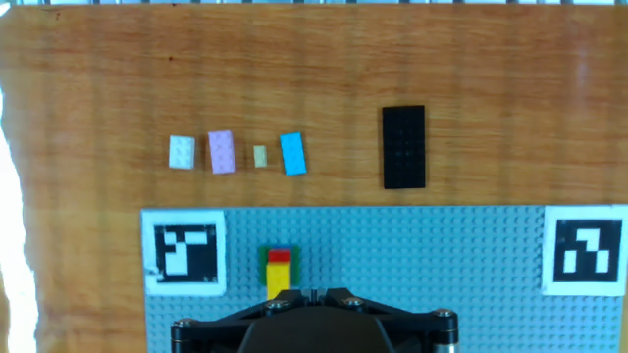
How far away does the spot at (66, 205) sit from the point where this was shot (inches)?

14.2

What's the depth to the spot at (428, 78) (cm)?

33.8

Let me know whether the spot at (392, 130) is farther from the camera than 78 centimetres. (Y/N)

N.

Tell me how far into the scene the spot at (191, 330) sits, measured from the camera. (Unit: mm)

123

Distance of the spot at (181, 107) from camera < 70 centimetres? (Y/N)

Y.

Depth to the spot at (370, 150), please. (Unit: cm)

34.6

